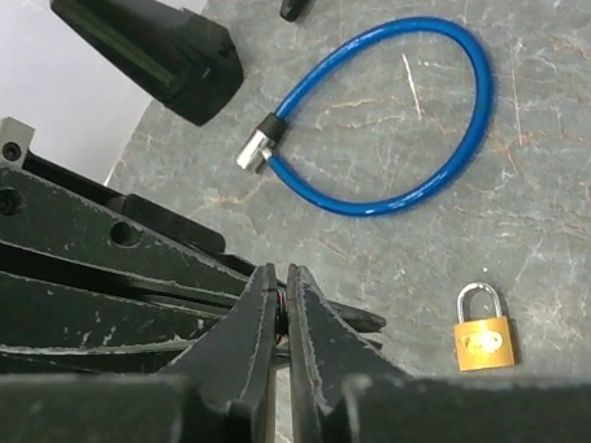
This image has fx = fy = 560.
please estimate depth for the padlock at column 485, row 333
[millimetres] No need to be exact.
364 mm.
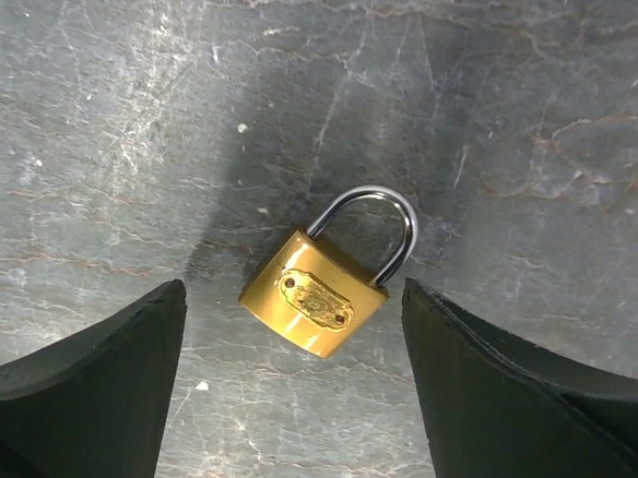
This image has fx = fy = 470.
please estimate depth for the padlock at column 314, row 300
[millimetres] No need to be exact.
144 mm.
